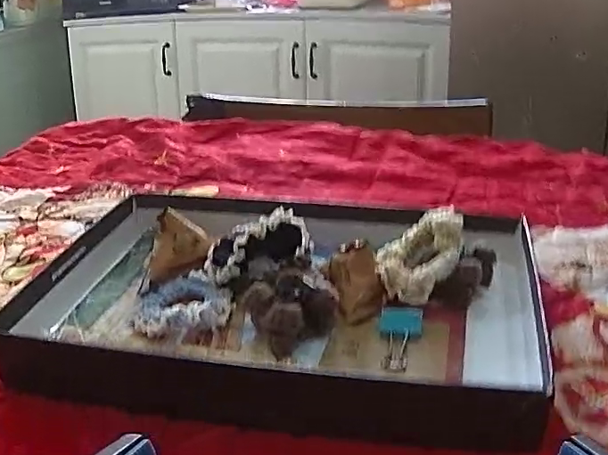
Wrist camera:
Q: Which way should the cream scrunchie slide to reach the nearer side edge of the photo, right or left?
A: right
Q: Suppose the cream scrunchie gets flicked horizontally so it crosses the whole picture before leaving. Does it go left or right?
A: left
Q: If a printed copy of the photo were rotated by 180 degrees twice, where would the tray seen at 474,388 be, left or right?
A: right
